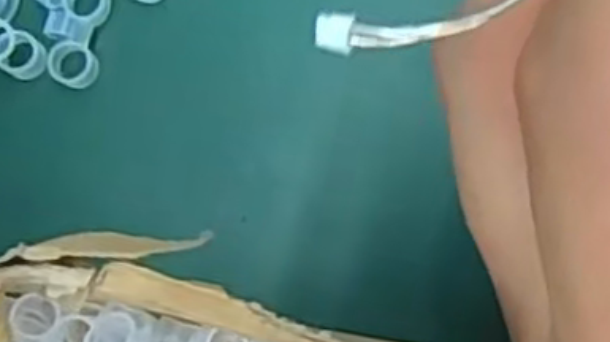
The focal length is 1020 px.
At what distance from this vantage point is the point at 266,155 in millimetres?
207

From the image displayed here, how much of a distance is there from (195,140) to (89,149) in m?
0.021

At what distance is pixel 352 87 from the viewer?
20.8cm

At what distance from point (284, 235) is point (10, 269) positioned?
0.078 meters

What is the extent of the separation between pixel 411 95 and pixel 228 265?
0.049 metres

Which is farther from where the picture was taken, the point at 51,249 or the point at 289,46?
the point at 289,46

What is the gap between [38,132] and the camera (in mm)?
211

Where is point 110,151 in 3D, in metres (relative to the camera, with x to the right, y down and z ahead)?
(-0.038, -0.004, 0.209)

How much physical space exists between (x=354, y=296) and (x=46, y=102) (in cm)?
7.3

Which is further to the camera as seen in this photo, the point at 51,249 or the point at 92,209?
the point at 92,209

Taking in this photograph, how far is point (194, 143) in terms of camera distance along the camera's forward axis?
20.9cm

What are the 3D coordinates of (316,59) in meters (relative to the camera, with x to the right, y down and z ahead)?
(0.002, -0.023, 0.209)

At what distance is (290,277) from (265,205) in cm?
1.6

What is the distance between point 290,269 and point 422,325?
2.8cm

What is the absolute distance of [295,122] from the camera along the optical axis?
20.8cm

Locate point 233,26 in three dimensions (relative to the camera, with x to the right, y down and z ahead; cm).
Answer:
(-1.4, -2.9, 21.2)

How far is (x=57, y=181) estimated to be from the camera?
0.208 m

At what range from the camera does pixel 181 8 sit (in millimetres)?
213

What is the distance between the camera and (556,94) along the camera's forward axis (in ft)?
0.371

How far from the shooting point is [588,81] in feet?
0.363
